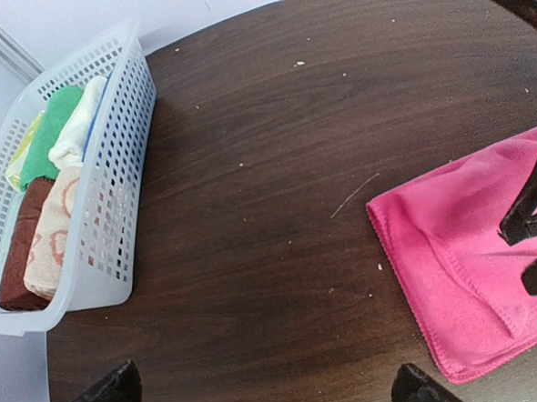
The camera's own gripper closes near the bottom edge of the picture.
**Question:** Is the pink towel seen at x=459, y=272 positioned to the left or right of the gripper in this frame?
**Answer:** right

**Question:** gripper pushed 5 centimetres where it points... still short of the basket seen at x=96, y=272? Write 1 for yes and 0 for no.
**Answer:** 1

**Question:** How far forward must the end effector still travel before its fingertips come level with the pink towel seen at x=459, y=272, in cm?
**Answer:** 9.3

**Question:** What's the horizontal offset of the basket seen at x=96, y=272 from the tool tip in this view, in cm?
**Answer:** left by 12.6

